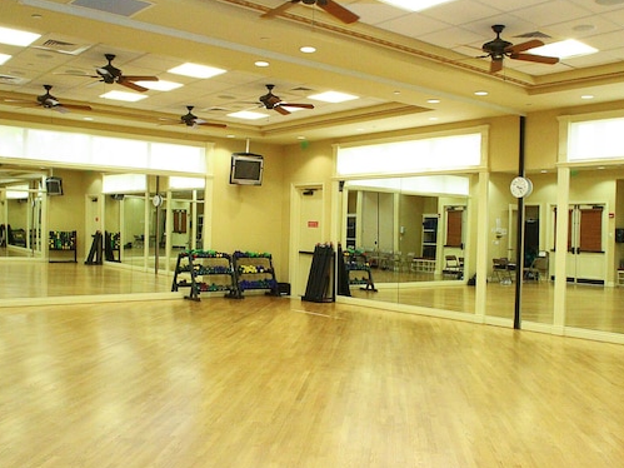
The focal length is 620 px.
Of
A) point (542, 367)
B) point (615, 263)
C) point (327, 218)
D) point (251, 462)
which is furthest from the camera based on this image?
point (327, 218)

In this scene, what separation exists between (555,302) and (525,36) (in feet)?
13.0

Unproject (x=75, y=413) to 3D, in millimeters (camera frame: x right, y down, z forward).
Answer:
(-1777, 1350, 4747)

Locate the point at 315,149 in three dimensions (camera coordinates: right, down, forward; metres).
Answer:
(0.08, -1.70, 12.51)

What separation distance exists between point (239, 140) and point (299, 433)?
9.06m

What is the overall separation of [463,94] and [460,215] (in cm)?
251

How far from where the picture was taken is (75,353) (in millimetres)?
6831

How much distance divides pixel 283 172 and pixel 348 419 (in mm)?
9044

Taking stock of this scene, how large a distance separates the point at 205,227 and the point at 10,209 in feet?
16.0

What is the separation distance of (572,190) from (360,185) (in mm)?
4108

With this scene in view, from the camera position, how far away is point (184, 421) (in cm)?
461

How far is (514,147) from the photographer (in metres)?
9.24

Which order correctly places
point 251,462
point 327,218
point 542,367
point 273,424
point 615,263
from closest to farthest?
point 251,462 < point 273,424 < point 542,367 < point 615,263 < point 327,218

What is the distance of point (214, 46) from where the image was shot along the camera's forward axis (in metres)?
6.17

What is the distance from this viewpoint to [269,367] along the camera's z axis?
250 inches

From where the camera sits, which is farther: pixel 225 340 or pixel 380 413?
pixel 225 340

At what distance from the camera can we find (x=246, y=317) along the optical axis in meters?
9.80

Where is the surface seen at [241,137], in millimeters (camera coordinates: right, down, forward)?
(-1383, -1919, 12341)

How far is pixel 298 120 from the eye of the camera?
11226 millimetres

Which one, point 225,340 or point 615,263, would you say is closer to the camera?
point 225,340

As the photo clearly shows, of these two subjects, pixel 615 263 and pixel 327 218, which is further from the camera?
pixel 327 218

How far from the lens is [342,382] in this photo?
5.80 meters

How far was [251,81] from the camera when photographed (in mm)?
8453
